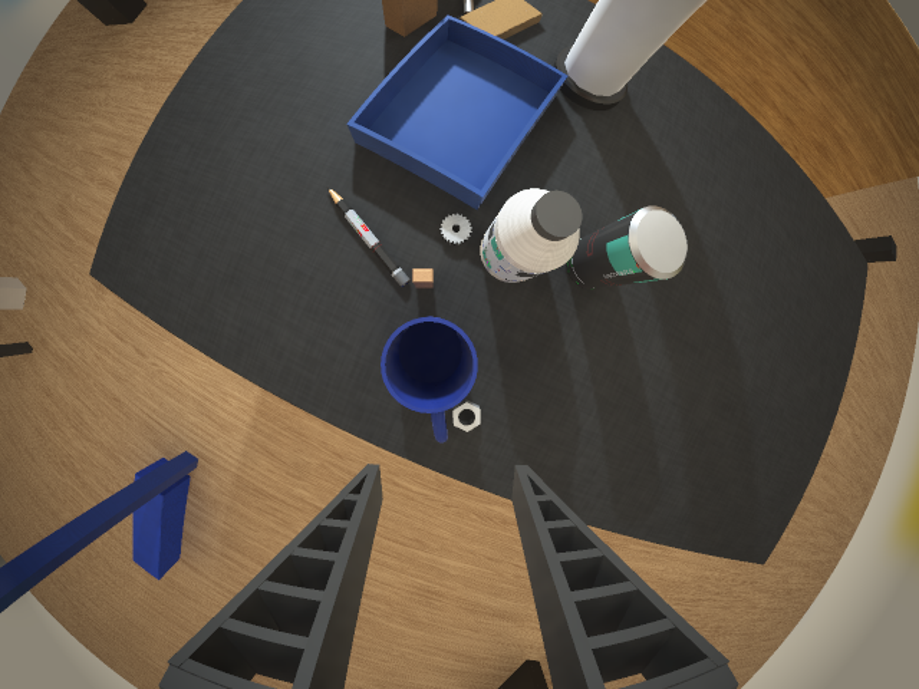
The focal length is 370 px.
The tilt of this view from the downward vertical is 6 degrees.
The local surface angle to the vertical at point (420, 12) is 0 degrees.
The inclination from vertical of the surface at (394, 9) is 0 degrees.
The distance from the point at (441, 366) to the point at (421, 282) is 4 inches.
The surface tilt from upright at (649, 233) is 90 degrees.
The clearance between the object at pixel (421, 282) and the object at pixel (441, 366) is 1 inch.
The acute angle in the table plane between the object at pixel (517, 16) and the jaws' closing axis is 43 degrees.
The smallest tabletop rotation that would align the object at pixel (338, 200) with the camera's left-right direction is 51 degrees.
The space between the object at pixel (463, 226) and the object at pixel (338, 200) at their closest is 2 inches.
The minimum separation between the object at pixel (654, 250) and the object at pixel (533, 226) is 1 inch.
